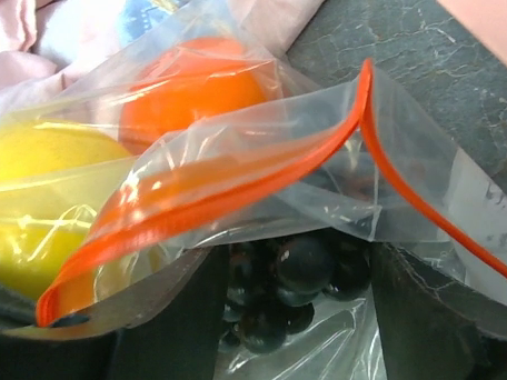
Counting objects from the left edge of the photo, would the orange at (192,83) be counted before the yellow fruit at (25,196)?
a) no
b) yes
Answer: a) no
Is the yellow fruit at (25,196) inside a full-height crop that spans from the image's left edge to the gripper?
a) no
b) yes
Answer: b) yes
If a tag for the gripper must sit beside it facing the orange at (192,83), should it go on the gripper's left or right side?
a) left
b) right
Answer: a) left
